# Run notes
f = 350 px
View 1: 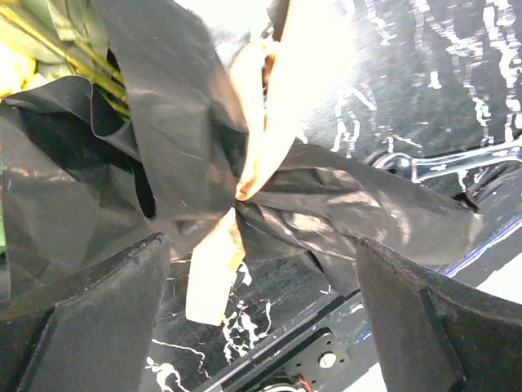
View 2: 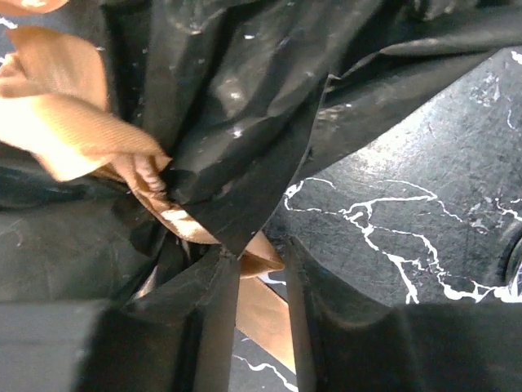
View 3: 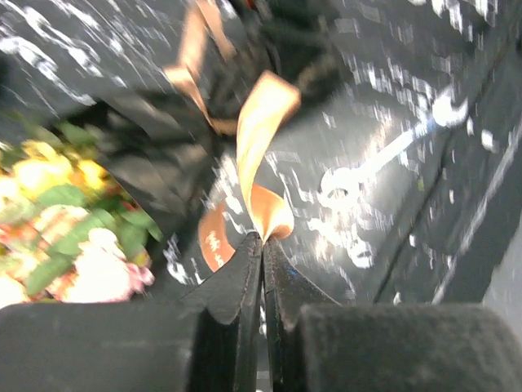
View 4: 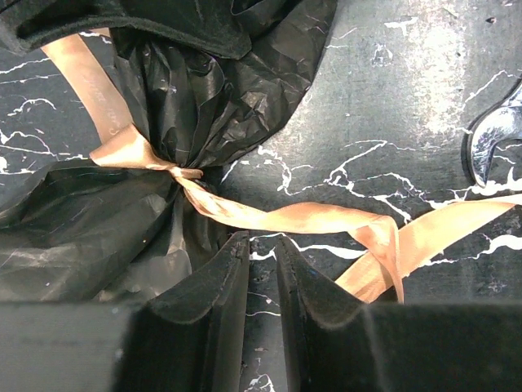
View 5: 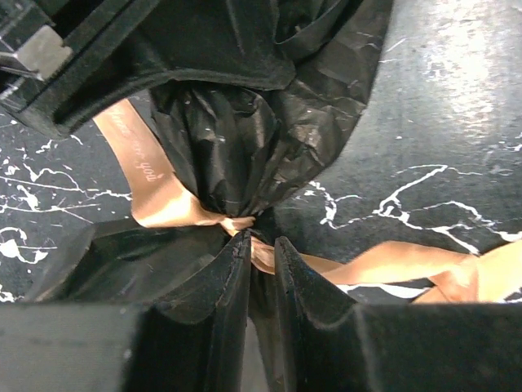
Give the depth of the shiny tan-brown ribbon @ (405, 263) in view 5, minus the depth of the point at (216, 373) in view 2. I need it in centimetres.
8.8
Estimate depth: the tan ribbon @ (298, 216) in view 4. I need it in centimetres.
19.0
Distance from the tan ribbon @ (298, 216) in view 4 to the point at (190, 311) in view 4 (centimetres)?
12.6
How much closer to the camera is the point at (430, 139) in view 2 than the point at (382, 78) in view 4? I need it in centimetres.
5.0
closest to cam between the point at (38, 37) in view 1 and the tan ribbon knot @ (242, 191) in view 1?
point at (38, 37) in view 1
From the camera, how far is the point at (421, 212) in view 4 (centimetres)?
20.3
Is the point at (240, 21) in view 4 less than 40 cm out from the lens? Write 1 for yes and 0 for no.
1
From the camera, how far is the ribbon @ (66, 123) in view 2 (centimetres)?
7.2
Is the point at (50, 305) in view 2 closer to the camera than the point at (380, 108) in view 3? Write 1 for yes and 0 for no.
1
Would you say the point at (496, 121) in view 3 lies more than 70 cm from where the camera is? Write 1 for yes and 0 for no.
0
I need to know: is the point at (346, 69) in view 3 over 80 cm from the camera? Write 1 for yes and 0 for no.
0
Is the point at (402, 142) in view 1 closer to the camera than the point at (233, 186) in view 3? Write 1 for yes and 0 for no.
1
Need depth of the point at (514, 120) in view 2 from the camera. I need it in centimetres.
14.3
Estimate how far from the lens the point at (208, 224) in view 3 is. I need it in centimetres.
43.1
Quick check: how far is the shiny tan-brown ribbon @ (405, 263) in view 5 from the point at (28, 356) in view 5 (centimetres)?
17.5
